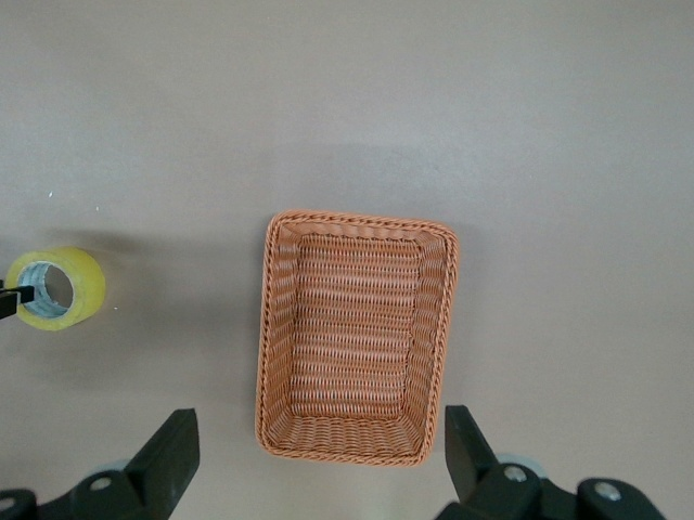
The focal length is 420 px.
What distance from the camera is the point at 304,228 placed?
558 mm

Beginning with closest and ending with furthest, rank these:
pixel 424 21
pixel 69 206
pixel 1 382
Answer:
1. pixel 424 21
2. pixel 69 206
3. pixel 1 382

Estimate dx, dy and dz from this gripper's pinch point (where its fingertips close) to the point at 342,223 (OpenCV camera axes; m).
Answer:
(0.001, -0.109, 0.376)

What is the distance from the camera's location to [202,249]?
1.948 feet

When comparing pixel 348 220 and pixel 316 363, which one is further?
pixel 316 363

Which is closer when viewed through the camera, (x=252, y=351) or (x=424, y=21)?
(x=424, y=21)

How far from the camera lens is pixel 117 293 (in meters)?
0.61

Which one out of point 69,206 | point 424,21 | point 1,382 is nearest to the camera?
point 424,21

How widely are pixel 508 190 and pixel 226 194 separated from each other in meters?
0.39

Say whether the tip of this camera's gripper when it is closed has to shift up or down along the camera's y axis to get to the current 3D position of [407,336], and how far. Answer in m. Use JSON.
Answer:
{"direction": "down", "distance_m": 0.047}

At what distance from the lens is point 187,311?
1.996 feet

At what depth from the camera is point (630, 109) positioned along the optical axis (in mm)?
551

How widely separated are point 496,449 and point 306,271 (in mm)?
396

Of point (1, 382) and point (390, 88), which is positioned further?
point (1, 382)

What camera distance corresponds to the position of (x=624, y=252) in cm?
58.3

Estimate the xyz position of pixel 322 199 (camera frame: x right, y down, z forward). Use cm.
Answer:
(-3.7, -8.5, 57.8)

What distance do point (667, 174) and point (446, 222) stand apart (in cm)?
30.5

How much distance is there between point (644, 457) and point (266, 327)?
1.982 feet

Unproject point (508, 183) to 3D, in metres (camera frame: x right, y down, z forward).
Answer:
(0.216, -0.107, 0.570)

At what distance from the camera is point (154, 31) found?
54.6 centimetres

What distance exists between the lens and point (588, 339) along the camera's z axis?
1.984 ft

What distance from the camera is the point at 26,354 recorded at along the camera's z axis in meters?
0.62

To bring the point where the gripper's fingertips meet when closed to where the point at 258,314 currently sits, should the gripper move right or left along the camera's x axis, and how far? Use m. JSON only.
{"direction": "left", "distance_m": 0.121}

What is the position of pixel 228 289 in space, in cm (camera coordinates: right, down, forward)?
(-17.4, 4.0, 60.2)

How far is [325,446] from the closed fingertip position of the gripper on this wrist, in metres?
0.46

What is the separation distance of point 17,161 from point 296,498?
64.1 cm

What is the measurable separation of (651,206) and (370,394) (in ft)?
1.55
